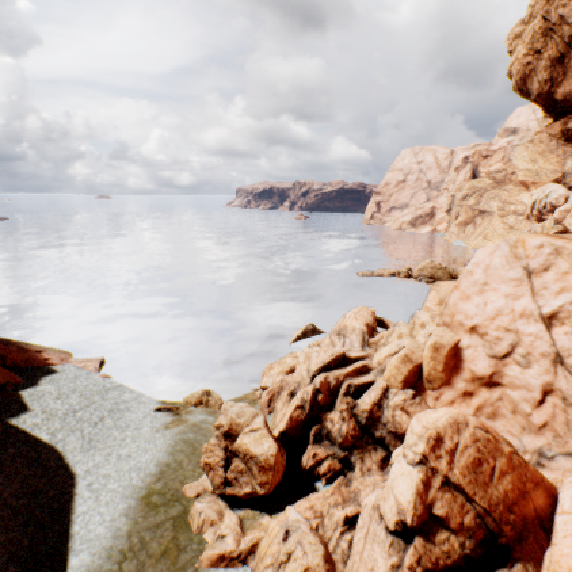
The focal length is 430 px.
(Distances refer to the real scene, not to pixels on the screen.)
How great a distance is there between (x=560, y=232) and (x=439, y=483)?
66211 millimetres

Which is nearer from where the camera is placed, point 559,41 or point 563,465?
point 563,465

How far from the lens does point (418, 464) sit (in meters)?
12.4

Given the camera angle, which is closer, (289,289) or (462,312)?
(462,312)

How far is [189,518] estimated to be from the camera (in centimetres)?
1652

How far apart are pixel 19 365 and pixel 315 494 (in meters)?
21.3

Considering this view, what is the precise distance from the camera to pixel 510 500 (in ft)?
39.4

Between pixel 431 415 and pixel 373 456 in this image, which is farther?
pixel 373 456

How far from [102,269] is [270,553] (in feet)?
192

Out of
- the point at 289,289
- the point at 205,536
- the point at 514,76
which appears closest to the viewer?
the point at 205,536

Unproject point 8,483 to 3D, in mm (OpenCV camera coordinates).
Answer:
(-10042, 7005, 16846)

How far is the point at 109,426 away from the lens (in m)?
22.0

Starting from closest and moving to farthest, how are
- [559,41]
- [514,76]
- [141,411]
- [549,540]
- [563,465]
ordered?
[549,540]
[563,465]
[141,411]
[559,41]
[514,76]

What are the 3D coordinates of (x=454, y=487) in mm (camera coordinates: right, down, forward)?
(4388, 5129, 12095)

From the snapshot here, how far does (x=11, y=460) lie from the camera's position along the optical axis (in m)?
18.0

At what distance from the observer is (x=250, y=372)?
3085 cm

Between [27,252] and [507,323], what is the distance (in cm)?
8373

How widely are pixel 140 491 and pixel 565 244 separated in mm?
17867

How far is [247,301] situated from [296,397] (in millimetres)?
29249

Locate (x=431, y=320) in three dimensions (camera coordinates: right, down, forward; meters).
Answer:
(6.50, 1.44, 19.73)

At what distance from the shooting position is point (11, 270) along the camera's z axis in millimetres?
63355

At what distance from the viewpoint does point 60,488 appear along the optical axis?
1724 cm

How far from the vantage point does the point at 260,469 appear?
17.1 meters
